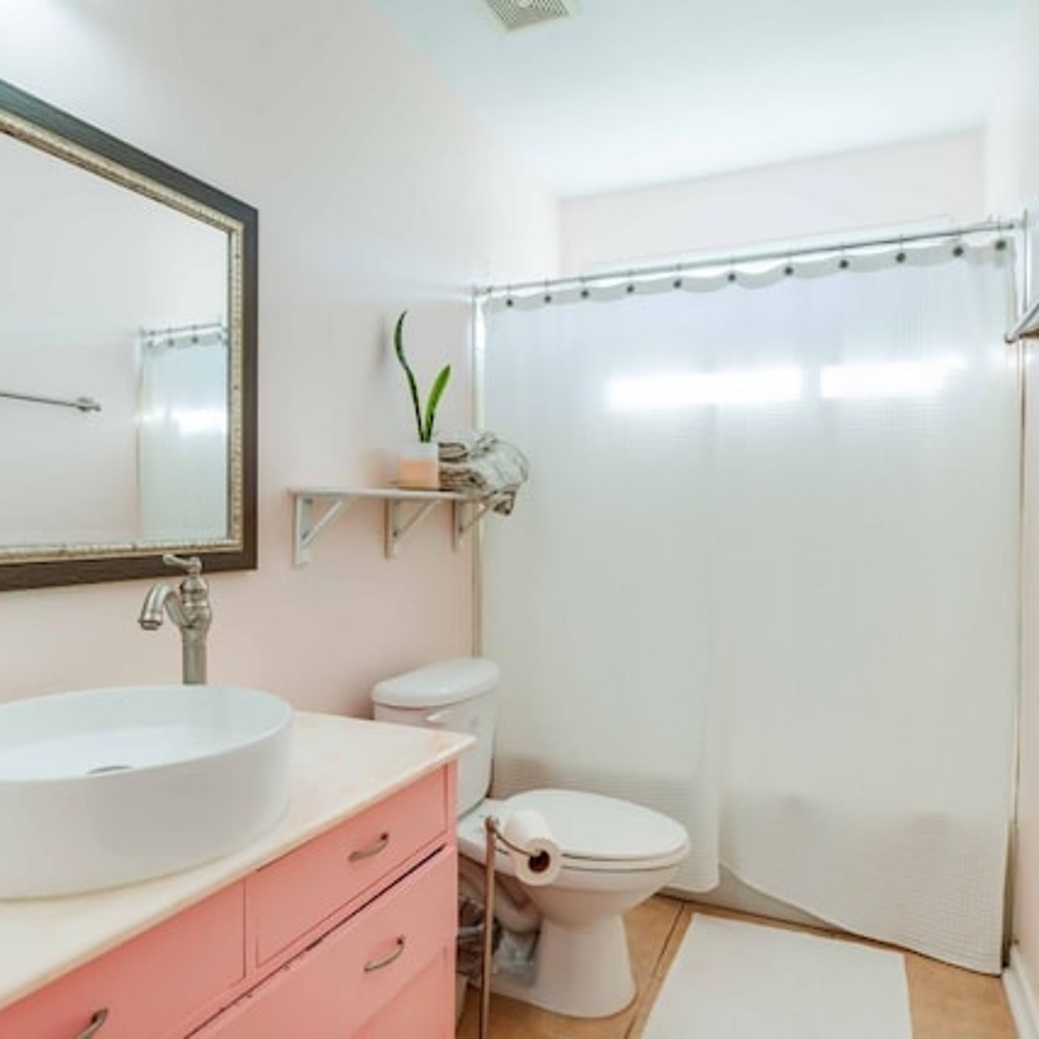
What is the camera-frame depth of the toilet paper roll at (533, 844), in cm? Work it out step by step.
Edge pixels: (530, 809), (530, 885)
True size across the line of sight ≈ 15.6 cm
Apparent size = 885 - 809 = 76 px
Focal length ≈ 740 px
Distance = focal length · true size / apparent size = 740 · 15.6 / 76 = 151.9 cm
